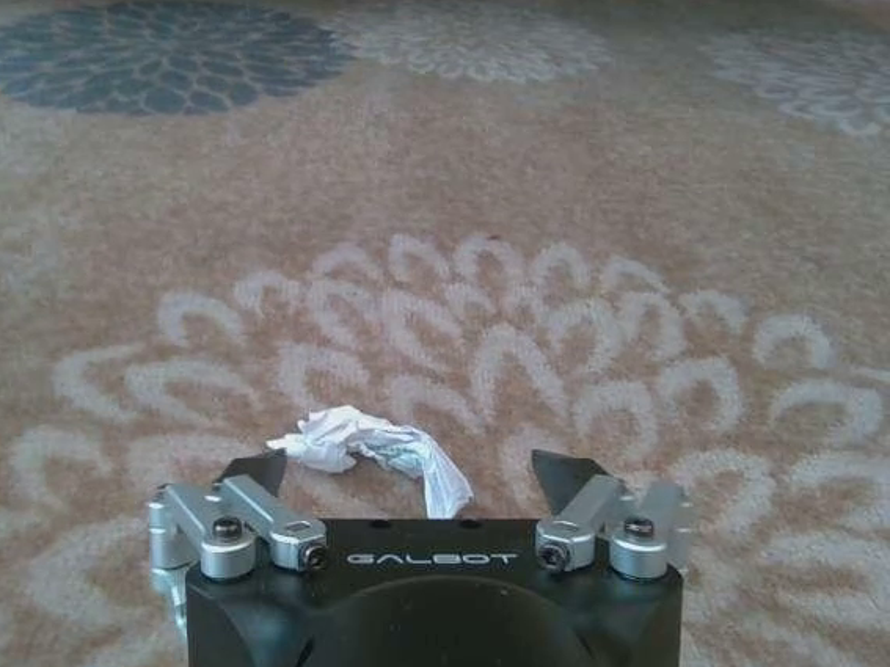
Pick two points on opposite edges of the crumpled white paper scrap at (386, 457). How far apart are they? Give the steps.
True size: about 7.3 cm
Opposite edges: (299, 421), (473, 493)
Apparent size = sqrt((473 - 299)^2 + (493 - 421)^2) = 188 px
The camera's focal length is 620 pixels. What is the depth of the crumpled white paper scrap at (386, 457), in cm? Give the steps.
Distance from the camera = focal length * true size / apparent size = 620 * 7.3 / 188 = 24.1 cm
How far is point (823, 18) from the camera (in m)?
0.891
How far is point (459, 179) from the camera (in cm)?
44.0
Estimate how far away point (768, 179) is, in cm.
46.8
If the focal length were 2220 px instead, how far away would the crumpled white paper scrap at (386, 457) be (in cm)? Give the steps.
Distance from the camera = focal length * true size / apparent size = 2220 * 7.3 / 188 = 86.2 cm
